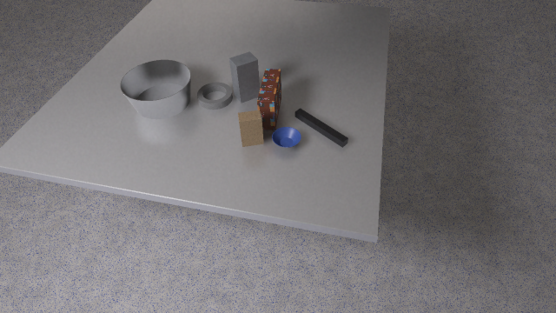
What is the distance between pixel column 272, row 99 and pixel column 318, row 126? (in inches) 6.2
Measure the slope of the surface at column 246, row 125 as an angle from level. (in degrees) 89
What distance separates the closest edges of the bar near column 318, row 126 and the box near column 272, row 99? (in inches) 2.0
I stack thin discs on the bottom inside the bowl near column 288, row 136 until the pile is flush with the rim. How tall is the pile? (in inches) 0.8
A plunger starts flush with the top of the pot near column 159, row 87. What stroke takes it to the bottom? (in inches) 3.1
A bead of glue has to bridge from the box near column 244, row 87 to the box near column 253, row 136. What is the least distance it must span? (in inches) 6.1
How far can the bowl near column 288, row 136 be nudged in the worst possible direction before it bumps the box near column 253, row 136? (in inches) 0.9
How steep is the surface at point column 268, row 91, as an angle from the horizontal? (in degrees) 0
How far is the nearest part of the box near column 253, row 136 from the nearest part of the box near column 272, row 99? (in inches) 0.9
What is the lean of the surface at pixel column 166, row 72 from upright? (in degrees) 12
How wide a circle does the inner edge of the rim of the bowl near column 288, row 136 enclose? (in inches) 3.1
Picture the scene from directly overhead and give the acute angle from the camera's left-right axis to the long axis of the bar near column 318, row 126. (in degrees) 46
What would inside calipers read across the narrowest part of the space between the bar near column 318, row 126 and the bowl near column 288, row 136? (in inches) 2.2
